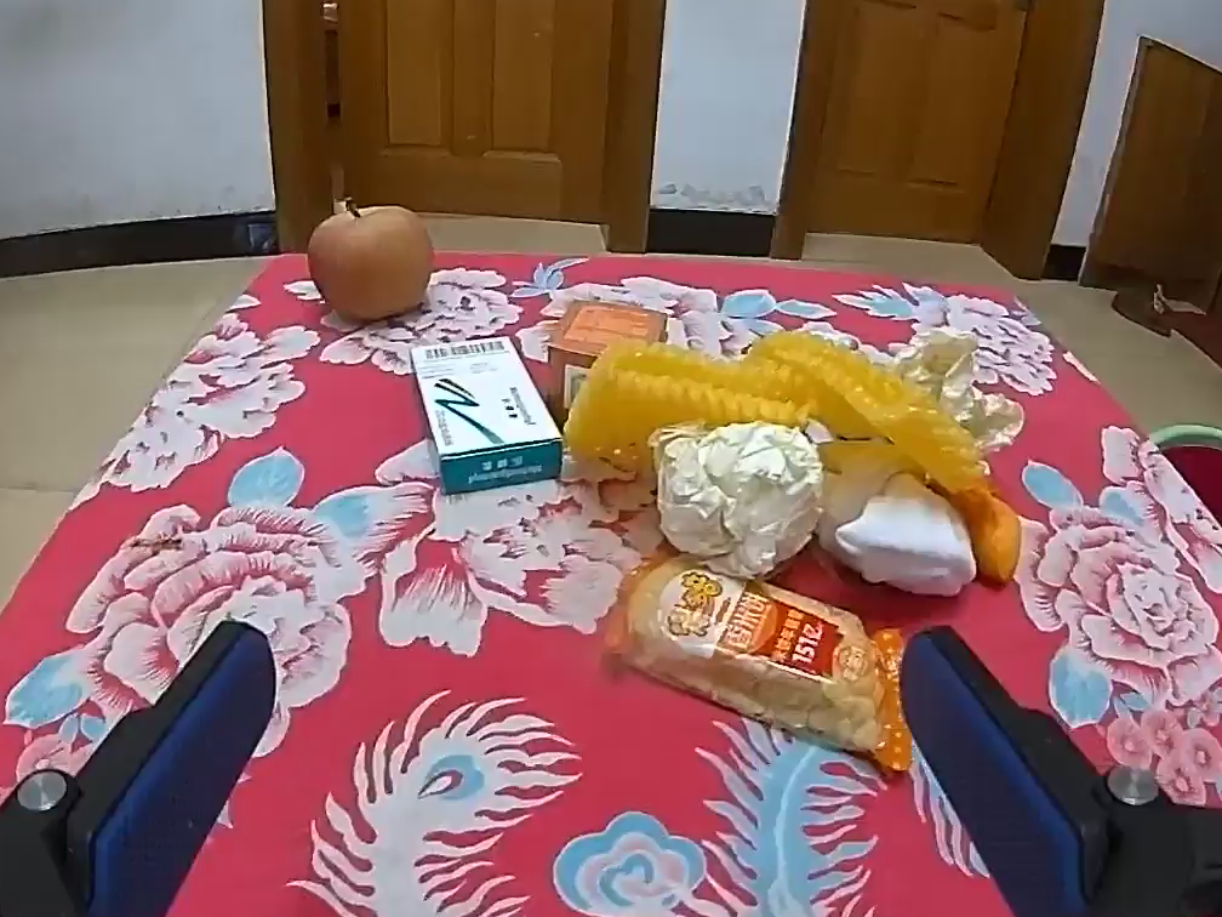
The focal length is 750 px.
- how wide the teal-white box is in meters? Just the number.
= 0.050
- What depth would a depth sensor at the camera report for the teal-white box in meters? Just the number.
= 0.296
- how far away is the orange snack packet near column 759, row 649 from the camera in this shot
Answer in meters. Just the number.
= 0.207
